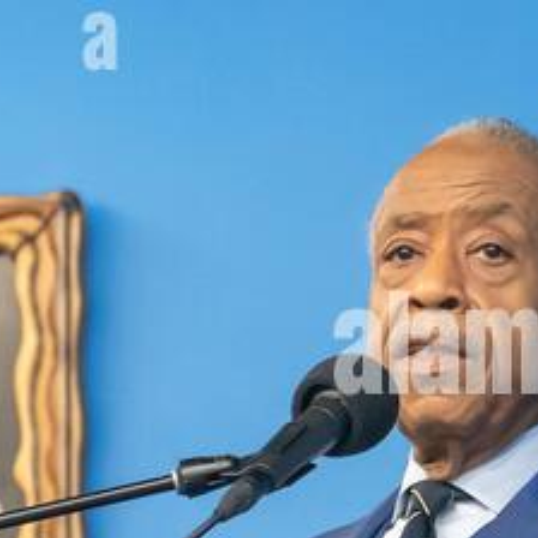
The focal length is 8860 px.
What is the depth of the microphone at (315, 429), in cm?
531.5
